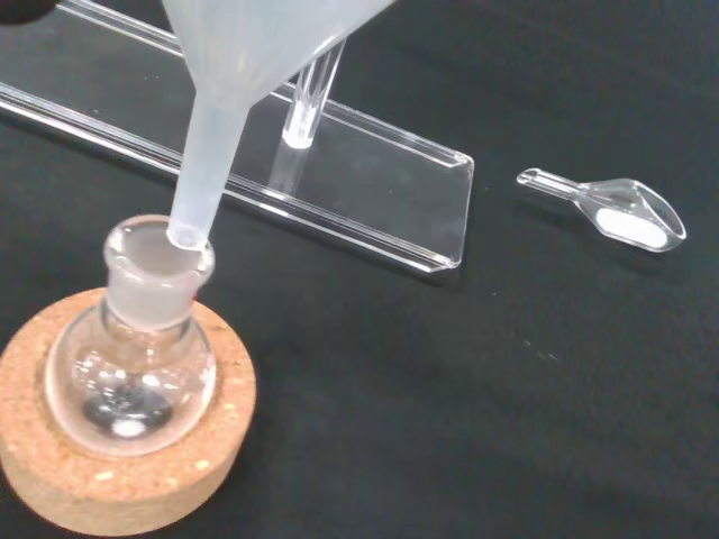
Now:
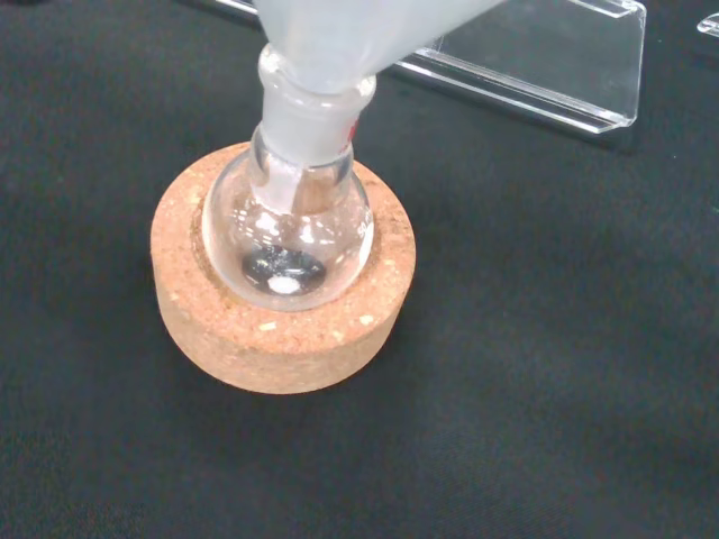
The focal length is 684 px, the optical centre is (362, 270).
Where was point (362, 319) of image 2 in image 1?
[198, 464]
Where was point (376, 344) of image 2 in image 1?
[214, 483]
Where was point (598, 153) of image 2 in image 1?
[429, 290]
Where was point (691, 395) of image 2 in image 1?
[500, 517]
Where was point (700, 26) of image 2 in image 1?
[519, 178]
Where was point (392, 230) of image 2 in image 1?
[234, 374]
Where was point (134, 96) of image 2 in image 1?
out of view
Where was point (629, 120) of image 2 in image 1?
[455, 263]
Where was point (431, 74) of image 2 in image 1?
[284, 214]
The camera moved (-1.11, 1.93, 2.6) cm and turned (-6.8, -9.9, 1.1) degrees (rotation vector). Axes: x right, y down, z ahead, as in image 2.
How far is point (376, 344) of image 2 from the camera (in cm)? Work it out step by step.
Match in image 1: (214, 483)
Lens distortion: small
Without the rotation = (214, 483) rotated by (6.8, 9.9, -1.1) degrees = (340, 395)
Parallax in y = 395 - 344 = 51 px
Pixels from centre = 395 - 270 = 125 px
Depth = (focal length * move down - pixels from centre * move ahead) / parallax = (684 * 1.93 - 125 * 2.6) / 51 = (1320.12 - 325) / 51 = 995.12 / 51 = 19.5 cm
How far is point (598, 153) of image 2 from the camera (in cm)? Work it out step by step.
Match in image 1: (429, 290)
Lens distortion: small
Without the rotation = (429, 290) rotated by (6.8, 9.9, -1.1) degrees = (552, 205)
Parallax in y = 205 - 153 = 52 px
Pixels from centre = 205 - 270 = -65 px
Depth = (focal length * move down - pixels from centre * move ahead) / parallax = (684 * 1.93 - (-65) * 2.6) / 52 = (1320.12 - (-169)) / 52 = 1489.12 / 52 = 28.6 cm
